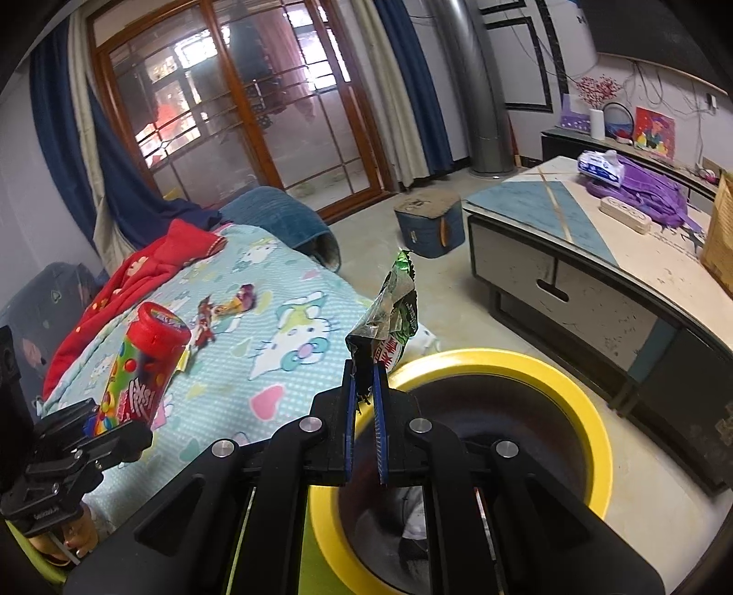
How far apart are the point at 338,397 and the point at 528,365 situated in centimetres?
23.2

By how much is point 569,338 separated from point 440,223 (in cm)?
74.6

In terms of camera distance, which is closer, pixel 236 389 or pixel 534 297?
pixel 236 389

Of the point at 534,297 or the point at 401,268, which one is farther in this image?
the point at 534,297

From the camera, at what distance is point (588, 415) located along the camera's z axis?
0.581ft

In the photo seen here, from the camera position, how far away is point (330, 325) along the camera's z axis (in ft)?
0.954

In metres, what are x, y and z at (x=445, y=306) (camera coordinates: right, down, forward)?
(0.317, 0.022, 1.066)

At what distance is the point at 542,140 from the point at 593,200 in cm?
111.3

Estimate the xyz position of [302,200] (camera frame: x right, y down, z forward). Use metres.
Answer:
(-0.467, -0.757, 1.990)

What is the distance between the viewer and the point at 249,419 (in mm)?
221

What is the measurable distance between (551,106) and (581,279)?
1.873 metres

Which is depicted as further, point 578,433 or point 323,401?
point 578,433

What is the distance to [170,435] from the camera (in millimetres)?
220

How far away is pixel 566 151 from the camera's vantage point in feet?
3.868

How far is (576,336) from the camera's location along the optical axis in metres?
0.582

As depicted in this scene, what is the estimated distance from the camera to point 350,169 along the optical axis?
6.705 feet

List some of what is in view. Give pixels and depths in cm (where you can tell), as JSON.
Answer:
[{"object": "crumpled green snack wrapper", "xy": [394, 311], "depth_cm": 12.5}, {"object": "small blue stool", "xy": [428, 220], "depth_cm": 118.5}, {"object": "low table", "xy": [609, 270]}, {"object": "tube", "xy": [137, 362], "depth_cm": 10.3}]

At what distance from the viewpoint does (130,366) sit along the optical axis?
101 mm
